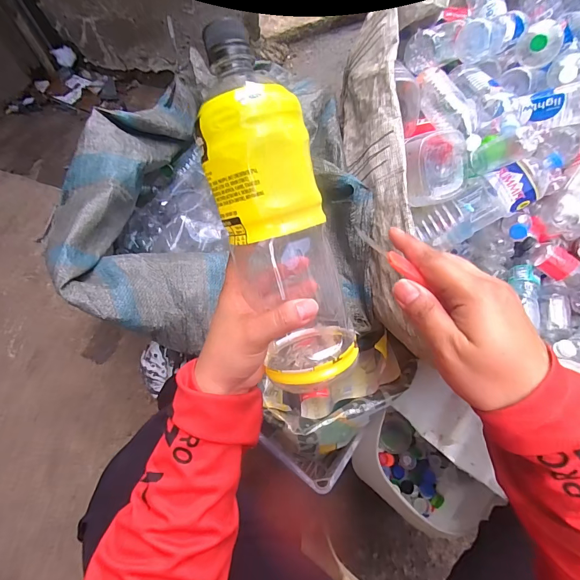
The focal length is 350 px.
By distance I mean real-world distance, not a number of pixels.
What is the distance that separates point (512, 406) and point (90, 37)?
1.92 metres

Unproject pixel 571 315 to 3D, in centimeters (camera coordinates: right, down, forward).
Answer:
(56.0, 5.1, 69.7)

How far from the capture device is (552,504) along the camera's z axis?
8.36 inches

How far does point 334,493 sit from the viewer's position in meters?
0.88

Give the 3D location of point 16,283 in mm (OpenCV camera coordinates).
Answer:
(-724, -16, 928)

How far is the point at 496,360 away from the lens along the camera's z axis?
0.19 meters

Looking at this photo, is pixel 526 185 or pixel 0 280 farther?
pixel 0 280

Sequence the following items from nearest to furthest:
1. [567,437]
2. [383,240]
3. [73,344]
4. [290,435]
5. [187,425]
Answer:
[567,437] < [187,425] < [383,240] < [290,435] < [73,344]

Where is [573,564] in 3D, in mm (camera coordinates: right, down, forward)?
(176, 170, 217)

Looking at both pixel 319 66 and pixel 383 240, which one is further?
pixel 319 66

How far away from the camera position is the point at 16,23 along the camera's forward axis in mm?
1416

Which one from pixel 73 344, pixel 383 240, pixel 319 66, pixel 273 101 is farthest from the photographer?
pixel 319 66

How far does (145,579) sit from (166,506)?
4.5 cm

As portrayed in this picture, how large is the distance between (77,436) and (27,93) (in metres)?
1.66

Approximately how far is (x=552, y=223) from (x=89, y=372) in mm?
1068

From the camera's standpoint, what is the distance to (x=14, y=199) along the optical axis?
1057 mm

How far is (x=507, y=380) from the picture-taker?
194 mm

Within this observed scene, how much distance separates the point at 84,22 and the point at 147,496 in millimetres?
1816

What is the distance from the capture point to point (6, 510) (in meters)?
0.66

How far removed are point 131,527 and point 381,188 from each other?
0.49 m

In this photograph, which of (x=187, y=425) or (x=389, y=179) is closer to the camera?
(x=187, y=425)

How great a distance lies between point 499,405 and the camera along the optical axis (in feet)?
0.65

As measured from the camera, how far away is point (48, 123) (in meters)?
1.54
